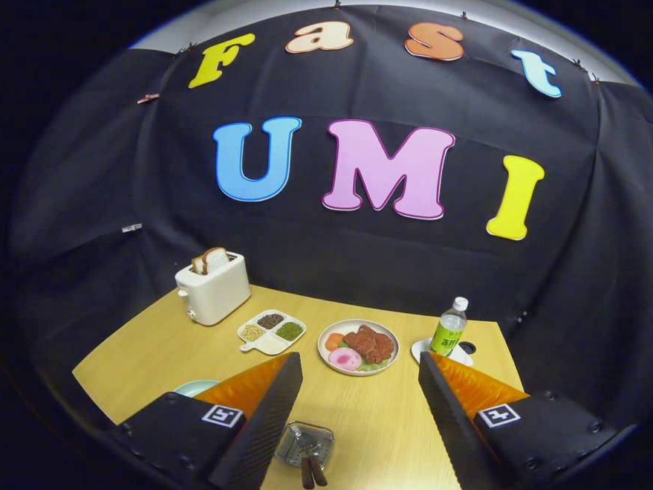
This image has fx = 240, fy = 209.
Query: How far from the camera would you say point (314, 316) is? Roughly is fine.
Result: approx. 70 centimeters
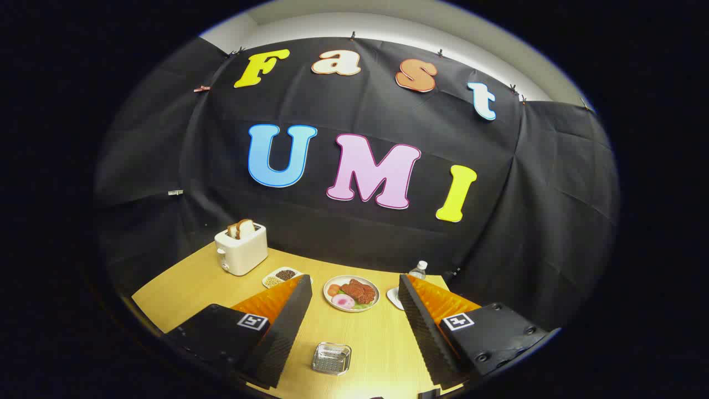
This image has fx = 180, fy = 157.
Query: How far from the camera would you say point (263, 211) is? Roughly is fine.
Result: approx. 76 centimeters
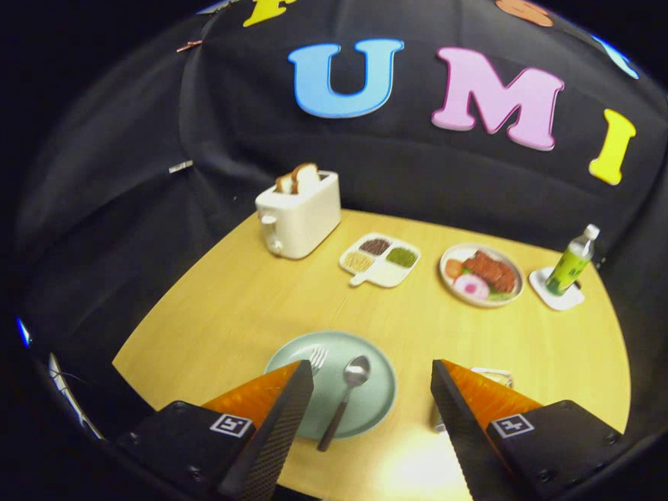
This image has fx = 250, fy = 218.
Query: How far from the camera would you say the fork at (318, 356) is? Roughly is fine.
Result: approx. 37 centimeters
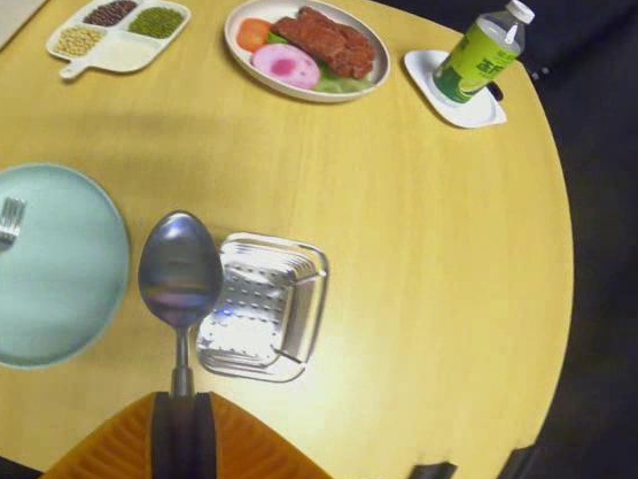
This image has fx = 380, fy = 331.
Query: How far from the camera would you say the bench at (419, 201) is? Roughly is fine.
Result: approx. 39 centimeters
